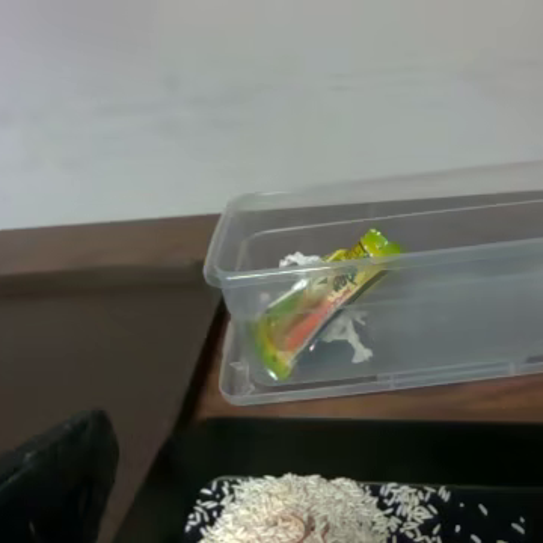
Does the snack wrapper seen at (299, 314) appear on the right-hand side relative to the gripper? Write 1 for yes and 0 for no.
0
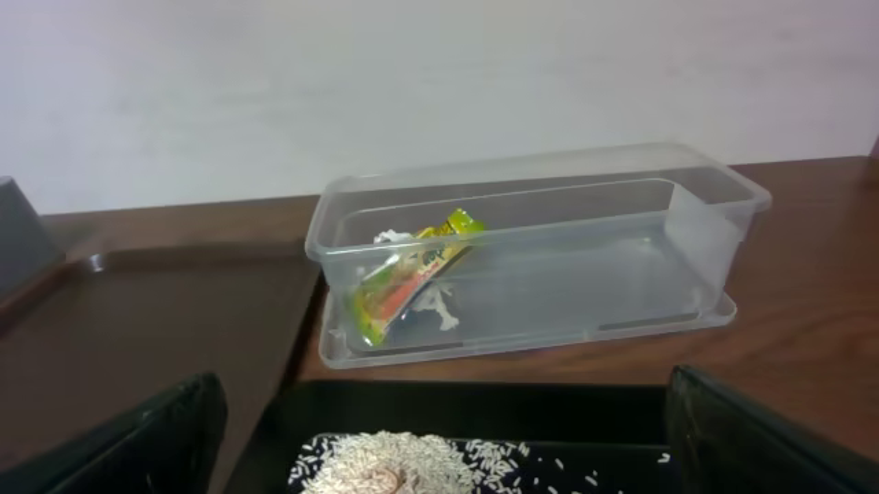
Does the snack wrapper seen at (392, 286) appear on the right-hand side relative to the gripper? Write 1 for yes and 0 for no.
0
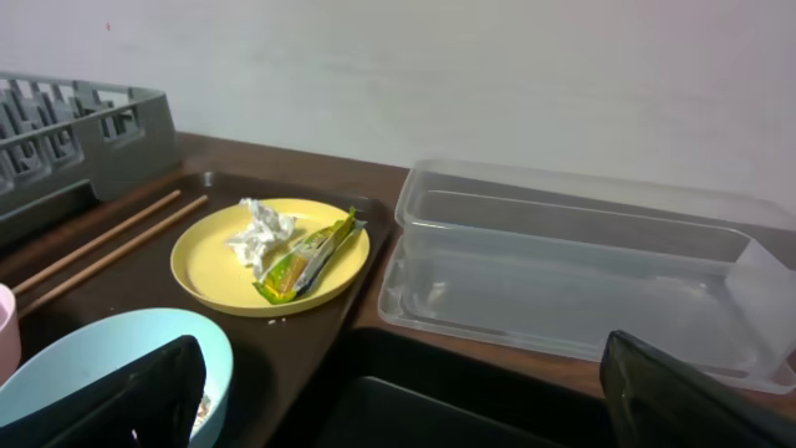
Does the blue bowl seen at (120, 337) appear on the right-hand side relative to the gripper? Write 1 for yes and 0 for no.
0
